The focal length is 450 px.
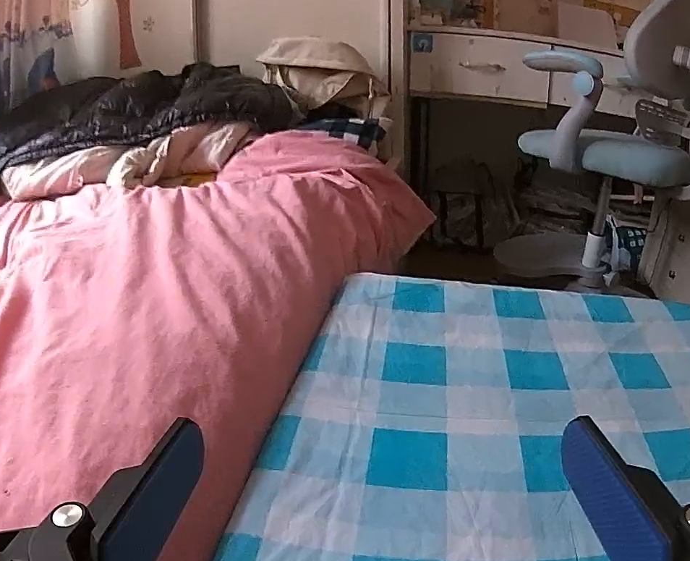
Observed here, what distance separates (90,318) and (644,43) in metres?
0.978

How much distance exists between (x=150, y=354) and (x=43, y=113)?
1162mm

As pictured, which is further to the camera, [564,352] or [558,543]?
[564,352]

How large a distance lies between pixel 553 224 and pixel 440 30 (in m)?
0.795

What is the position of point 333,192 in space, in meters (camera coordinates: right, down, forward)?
(-0.017, -0.131, 0.654)

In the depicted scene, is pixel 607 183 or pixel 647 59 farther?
pixel 607 183

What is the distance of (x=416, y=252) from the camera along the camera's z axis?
5.182 feet

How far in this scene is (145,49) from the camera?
1.271 meters

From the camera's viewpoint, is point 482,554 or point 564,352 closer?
point 482,554

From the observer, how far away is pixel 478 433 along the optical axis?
12.40 inches

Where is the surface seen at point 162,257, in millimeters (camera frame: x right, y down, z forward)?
(-204, -27, 468)

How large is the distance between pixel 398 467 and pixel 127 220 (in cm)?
49.2

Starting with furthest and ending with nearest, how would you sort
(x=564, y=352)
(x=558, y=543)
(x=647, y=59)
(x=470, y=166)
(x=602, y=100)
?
(x=470, y=166) → (x=602, y=100) → (x=647, y=59) → (x=564, y=352) → (x=558, y=543)

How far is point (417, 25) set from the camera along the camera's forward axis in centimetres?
113.1

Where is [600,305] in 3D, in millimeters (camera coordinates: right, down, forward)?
(298, 27, 460)

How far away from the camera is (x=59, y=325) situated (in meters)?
0.375

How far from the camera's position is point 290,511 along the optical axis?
259 millimetres

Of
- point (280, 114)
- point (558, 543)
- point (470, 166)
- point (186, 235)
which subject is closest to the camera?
point (558, 543)

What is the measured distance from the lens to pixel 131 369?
0.311 metres

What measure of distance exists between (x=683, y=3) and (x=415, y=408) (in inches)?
35.70

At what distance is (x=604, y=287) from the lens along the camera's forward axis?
3.324ft

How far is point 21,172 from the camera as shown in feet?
2.644

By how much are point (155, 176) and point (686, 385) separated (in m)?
0.883
